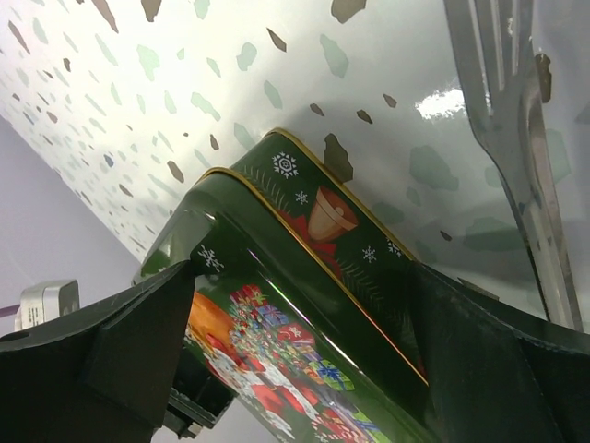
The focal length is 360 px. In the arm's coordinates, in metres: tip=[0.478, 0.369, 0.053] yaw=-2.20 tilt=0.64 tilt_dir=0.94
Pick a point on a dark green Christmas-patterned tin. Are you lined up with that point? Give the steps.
Dark green Christmas-patterned tin: at (300, 323)
Going straight down, the gripper lands at: (345, 218)
Gap right in the picture ≈ 0.015 m, ignoring height (the point only appears left of the landing spot because of the viewpoint)
Gap up in the picture ≈ 0.005 m, ignoring height (the point only appears below the landing spot because of the viewpoint)
Picture right, in the arm's axes = (cos(yaw), sin(yaw)) = (cos(-2.20), sin(-2.20)) = (-0.589, -0.808)
Picture up, in the arm's axes = (-sin(yaw), cos(yaw)) = (0.808, -0.589)
Move = gap right × picture right + gap up × picture up = 0.015 × (-0.589, -0.808) + 0.005 × (0.808, -0.589) = (-0.005, -0.015) m
New position = tip + move = (0.478, 0.369) + (-0.005, -0.015) = (0.473, 0.354) m
Distance to move = √((-0.005)² + (-0.015)²) = 0.016 m
Lined up (within 0.02 m)? 0.016 < 0.02, so yes
